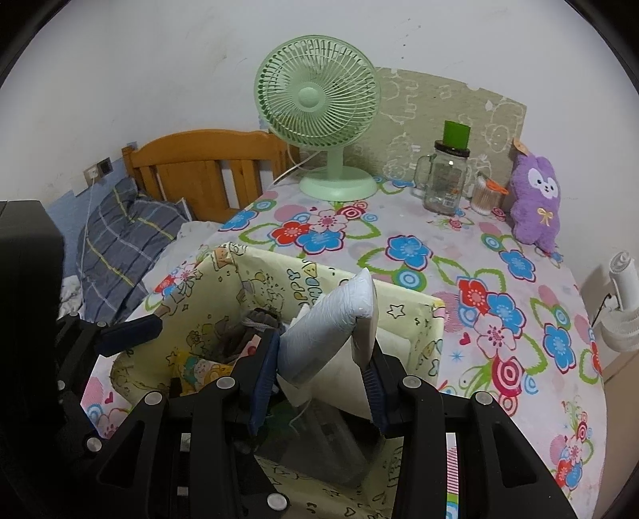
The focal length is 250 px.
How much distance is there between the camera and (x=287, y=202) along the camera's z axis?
0.477 metres

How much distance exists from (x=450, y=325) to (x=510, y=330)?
0.095 m

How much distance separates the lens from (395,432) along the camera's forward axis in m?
0.065

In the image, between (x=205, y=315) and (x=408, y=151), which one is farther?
(x=408, y=151)

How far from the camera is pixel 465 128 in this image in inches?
12.92

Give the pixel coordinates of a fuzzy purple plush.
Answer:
(537,195)

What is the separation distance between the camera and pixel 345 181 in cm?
49.8

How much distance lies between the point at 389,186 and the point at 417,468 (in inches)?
22.54

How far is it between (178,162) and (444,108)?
892mm

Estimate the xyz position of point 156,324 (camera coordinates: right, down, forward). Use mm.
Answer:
(-116, 37, 148)

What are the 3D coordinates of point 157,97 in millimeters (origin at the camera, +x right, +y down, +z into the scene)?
(-625, -686, 617)

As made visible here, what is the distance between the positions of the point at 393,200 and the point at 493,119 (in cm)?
32.8

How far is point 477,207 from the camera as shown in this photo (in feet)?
1.499

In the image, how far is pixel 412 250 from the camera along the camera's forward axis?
0.358 m

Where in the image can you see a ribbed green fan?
(320, 95)

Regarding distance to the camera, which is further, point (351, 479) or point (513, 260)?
point (513, 260)

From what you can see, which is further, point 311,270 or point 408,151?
point 408,151

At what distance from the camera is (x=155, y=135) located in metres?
0.742

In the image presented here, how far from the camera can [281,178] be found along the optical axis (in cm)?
64.4

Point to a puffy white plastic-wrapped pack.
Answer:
[332, 323]
